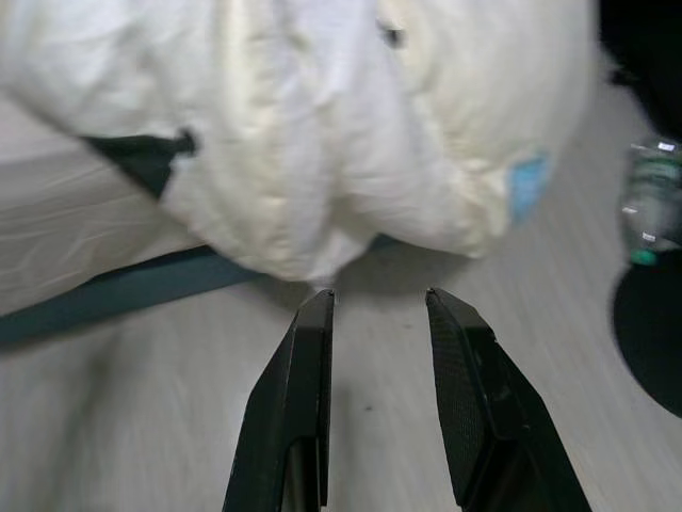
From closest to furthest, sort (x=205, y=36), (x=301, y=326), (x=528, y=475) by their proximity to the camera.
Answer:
(x=528, y=475)
(x=301, y=326)
(x=205, y=36)

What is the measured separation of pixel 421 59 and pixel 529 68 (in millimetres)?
111

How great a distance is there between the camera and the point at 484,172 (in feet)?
1.45

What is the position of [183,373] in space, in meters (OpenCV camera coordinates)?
(-0.269, 0.205, 0.727)

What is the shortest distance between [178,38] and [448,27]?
9.76 inches

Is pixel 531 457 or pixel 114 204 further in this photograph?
pixel 114 204

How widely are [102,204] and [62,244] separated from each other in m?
0.09

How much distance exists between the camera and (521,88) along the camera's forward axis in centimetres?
41.5

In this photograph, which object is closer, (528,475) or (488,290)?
(528,475)

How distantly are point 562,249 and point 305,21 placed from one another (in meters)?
0.76

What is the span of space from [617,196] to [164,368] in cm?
96.6

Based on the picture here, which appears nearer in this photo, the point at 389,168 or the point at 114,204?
the point at 389,168

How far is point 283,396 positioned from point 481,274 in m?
0.80

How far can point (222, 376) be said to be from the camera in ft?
2.39

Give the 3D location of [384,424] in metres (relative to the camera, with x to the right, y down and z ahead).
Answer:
(0.069, 0.284, 0.715)

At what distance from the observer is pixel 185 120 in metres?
0.29

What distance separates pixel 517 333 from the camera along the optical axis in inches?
31.10

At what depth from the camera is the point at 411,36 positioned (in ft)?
1.27

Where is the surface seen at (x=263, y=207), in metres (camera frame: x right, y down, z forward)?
(-0.057, -0.032, 0.313)

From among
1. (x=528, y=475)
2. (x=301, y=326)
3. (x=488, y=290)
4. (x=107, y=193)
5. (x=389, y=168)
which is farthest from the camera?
(x=488, y=290)

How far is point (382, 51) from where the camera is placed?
0.31 metres

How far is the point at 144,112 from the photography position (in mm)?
301

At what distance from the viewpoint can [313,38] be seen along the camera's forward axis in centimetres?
28.1
